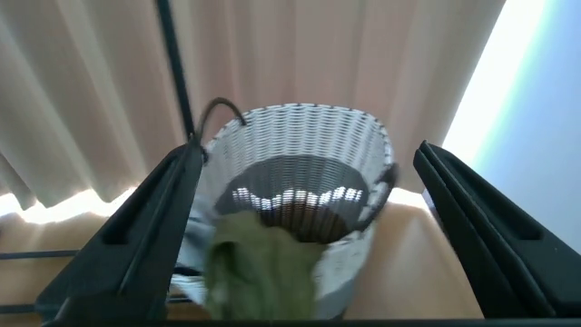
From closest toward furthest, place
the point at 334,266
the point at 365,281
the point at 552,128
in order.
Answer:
1. the point at 334,266
2. the point at 552,128
3. the point at 365,281

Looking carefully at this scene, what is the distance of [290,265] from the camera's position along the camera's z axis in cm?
31.5

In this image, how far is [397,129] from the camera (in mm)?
916

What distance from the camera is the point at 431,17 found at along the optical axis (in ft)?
2.356

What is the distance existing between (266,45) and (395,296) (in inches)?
28.46

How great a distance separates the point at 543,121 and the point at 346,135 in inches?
16.19

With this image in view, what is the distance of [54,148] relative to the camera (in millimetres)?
813

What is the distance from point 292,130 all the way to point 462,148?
19.91 inches

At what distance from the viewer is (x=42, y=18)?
0.611 m

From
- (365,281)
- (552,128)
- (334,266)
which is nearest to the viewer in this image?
(334,266)

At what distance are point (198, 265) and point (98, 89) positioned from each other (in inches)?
23.98

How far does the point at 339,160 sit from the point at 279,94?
278 mm

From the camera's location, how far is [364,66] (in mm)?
842

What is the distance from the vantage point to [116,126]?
809mm

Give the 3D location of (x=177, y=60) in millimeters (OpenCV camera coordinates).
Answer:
(-167, -156, 440)

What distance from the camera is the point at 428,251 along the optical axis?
854mm

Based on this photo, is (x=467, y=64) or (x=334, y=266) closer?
(x=334, y=266)

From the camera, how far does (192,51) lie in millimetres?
719

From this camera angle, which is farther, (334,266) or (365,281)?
(365,281)

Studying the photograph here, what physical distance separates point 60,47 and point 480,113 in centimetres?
102.4

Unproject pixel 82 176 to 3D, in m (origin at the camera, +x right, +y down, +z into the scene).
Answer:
(-0.625, 0.036, 0.883)

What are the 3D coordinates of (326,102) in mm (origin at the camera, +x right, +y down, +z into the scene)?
(112, -187, 888)
